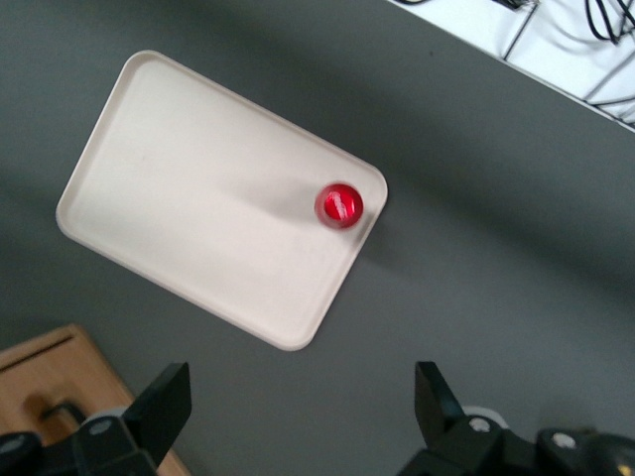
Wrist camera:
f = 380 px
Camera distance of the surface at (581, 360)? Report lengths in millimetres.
Roughly 523 millimetres from the viewpoint.
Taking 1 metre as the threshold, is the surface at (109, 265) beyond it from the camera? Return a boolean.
false
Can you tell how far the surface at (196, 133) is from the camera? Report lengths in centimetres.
The camera is 50.4 centimetres from the surface at (196, 133).
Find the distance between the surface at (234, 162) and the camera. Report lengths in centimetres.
50.5 centimetres.
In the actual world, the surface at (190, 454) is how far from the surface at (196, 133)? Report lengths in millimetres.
Straight line: 446 millimetres.
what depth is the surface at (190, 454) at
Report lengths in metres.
Maybe 0.535 metres.
